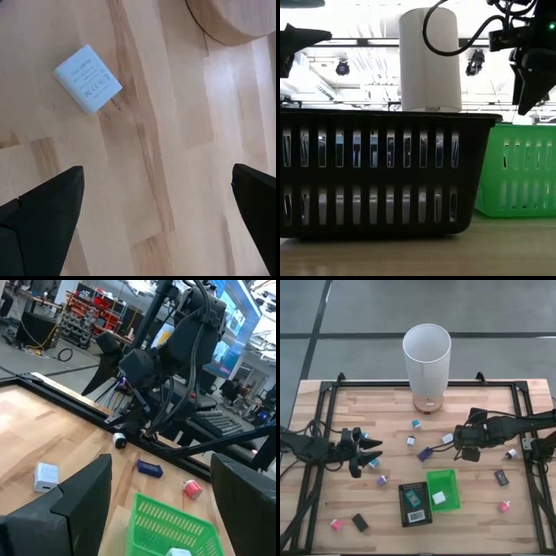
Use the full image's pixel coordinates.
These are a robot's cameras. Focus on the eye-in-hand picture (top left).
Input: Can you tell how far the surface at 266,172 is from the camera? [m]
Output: 0.340
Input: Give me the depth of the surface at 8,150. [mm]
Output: 201
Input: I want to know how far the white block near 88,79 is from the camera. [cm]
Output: 20.4
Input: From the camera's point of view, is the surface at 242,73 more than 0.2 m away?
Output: Yes.
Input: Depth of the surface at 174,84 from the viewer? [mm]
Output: 268
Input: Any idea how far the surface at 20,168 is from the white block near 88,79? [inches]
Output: 3.6
